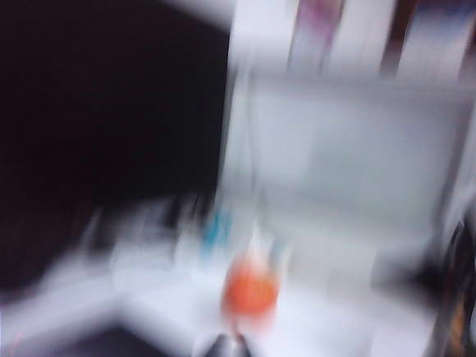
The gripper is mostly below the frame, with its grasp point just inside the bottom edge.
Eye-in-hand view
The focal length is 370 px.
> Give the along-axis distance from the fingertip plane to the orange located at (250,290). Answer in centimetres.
29.5 cm.
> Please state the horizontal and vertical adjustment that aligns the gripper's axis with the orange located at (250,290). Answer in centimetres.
Left 1.8 cm; down 25.7 cm.
